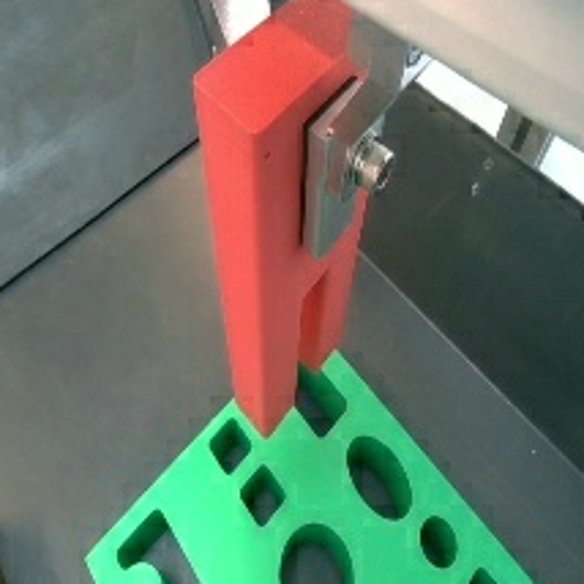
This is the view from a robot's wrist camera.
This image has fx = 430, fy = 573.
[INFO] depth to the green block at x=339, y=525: 32 cm
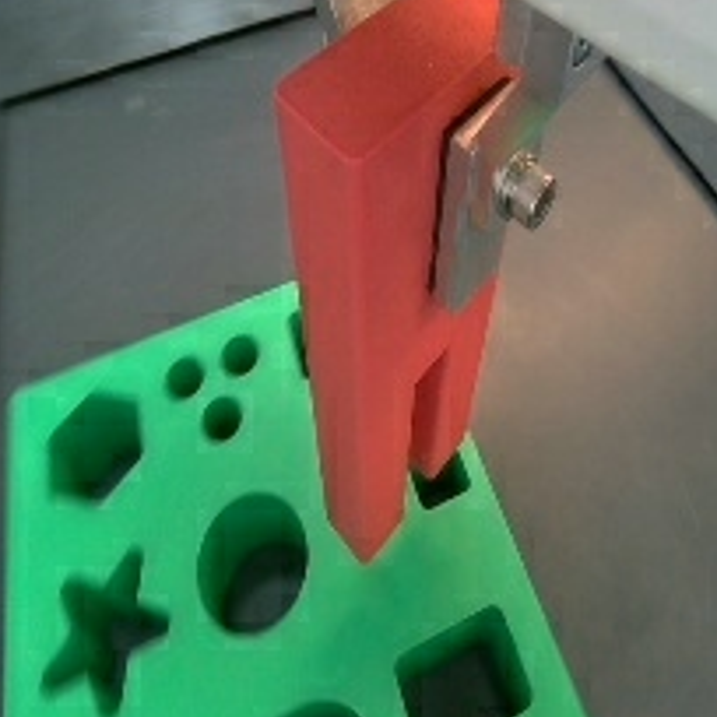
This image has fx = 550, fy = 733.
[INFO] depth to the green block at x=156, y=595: 26 cm
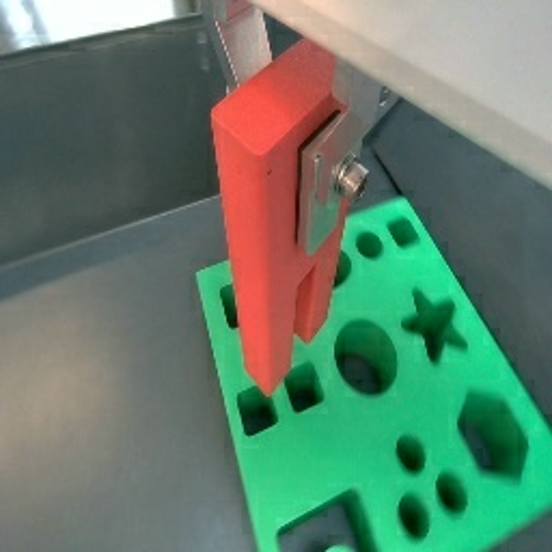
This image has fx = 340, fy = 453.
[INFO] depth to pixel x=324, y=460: 24 cm
